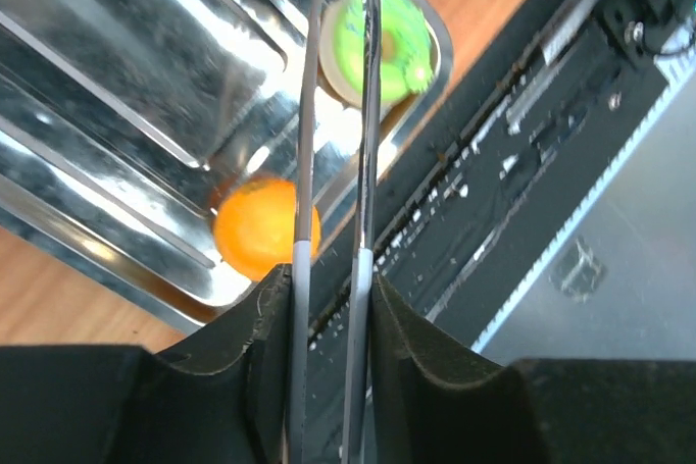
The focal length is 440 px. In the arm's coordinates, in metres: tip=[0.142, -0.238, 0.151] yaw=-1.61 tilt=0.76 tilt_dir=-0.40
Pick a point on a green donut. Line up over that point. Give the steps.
Green donut: pixel (405, 70)
Spot straight below the gripper: (273, 225)
Error right in the image: about 0.080 m
Error up in the image: about 0.089 m
Image right, in the arm's axes = (cos(yaw), sin(yaw)) = (cos(-1.61), sin(-1.61)) = (-0.039, -0.999)
Image up, in the arm's axes = (-sin(yaw), cos(yaw)) = (0.999, -0.039)
Move = error right * image right + error up * image up = 0.080 * (-0.039, -0.999) + 0.089 * (0.999, -0.039) = (0.086, -0.083) m
Goal = tip + move = (0.142, -0.238) + (0.086, -0.083) = (0.228, -0.321) m
Length of the move = sqrt(0.086^2 + (-0.083)^2) = 0.120 m
Lined up to begin with (within 0.02 m)? 0.120 >= 0.02, so no
